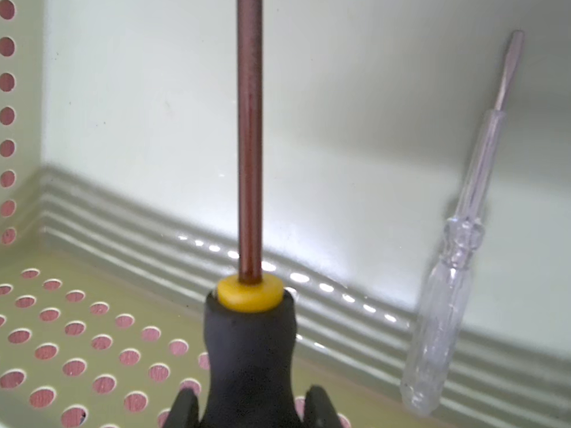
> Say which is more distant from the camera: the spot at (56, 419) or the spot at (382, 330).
spot at (382, 330)
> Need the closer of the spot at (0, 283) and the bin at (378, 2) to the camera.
bin at (378, 2)
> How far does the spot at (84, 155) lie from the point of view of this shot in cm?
18.6
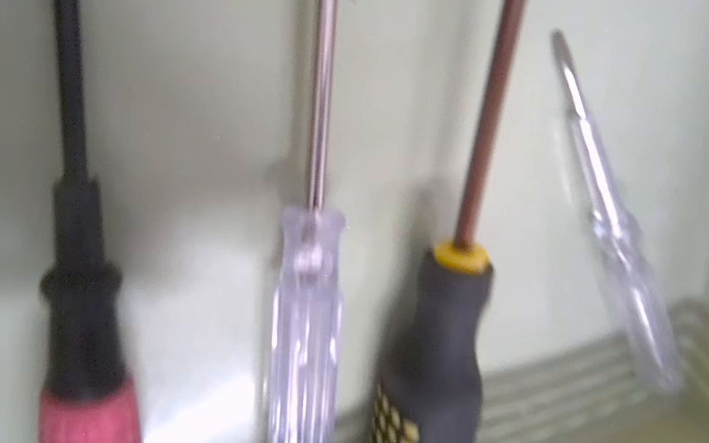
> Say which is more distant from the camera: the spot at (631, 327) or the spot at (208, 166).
spot at (631, 327)
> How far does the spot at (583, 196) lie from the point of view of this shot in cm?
16.5
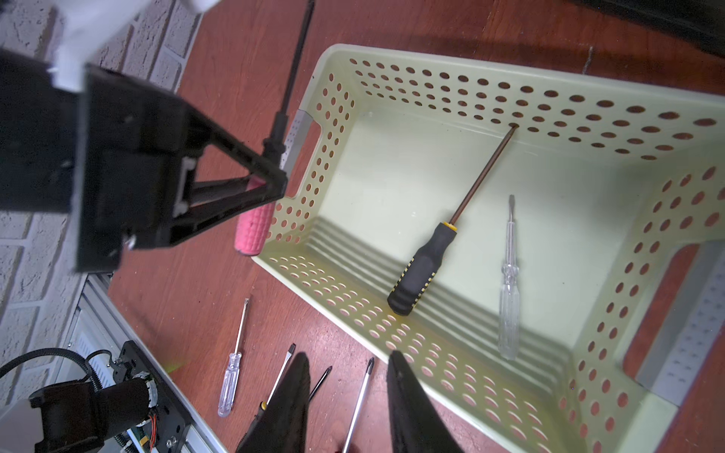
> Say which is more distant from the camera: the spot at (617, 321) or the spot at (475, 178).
spot at (475, 178)
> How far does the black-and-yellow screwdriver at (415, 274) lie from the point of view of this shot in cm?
23.5
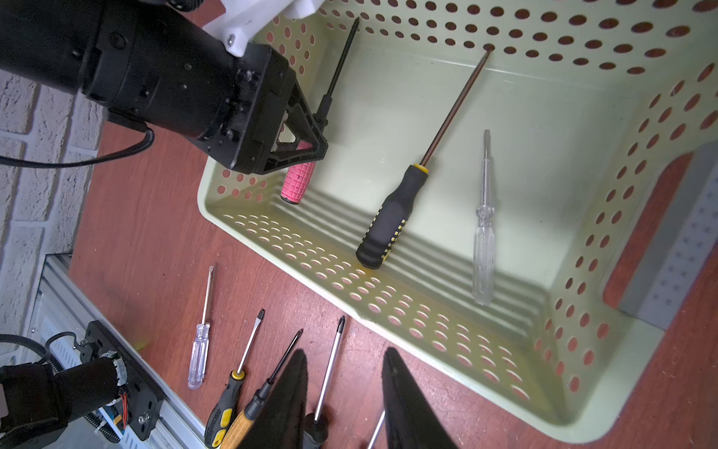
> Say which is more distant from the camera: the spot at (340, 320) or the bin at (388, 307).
spot at (340, 320)
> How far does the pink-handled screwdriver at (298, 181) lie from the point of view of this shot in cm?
24.5
